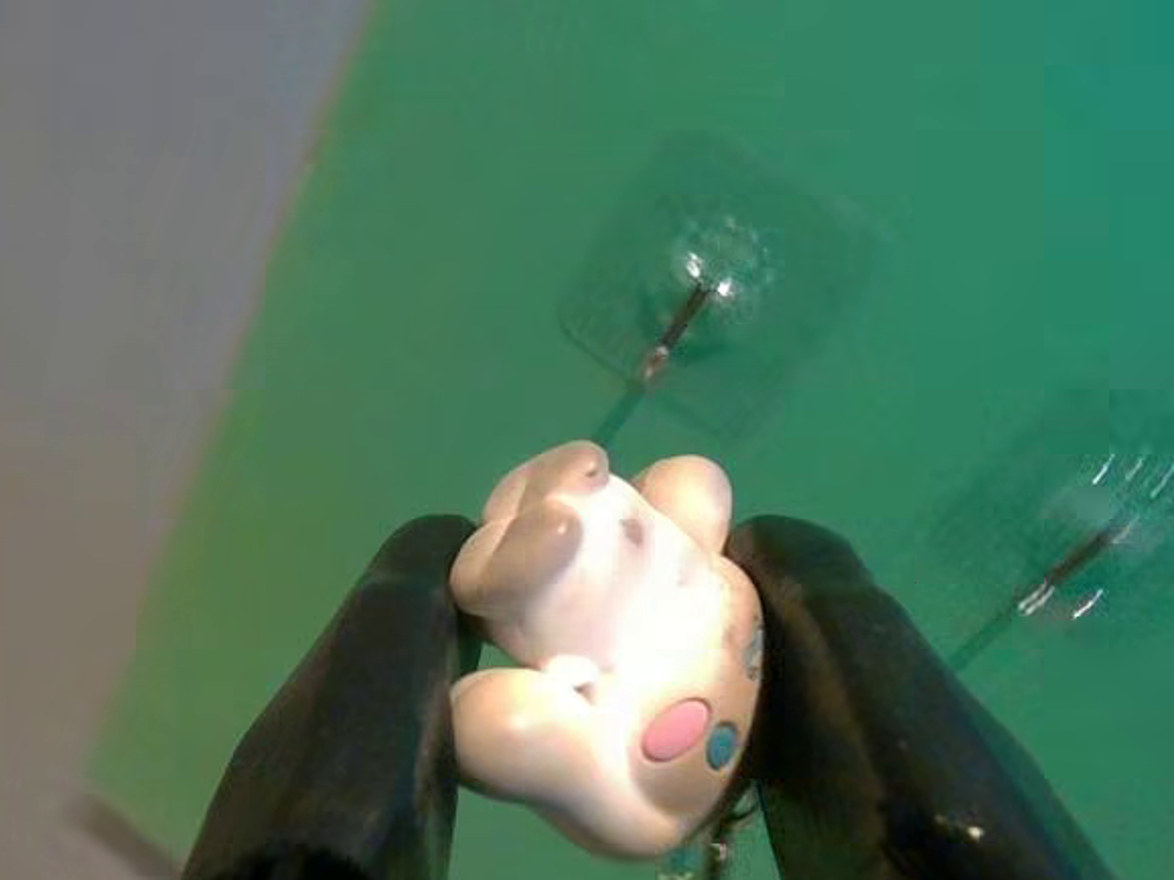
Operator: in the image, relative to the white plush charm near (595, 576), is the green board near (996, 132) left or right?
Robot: right
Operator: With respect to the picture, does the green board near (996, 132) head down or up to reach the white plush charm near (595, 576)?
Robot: down
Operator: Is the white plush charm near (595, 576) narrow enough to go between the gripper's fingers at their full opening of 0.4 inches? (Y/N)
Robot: N
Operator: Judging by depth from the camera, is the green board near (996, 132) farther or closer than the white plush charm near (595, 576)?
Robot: farther
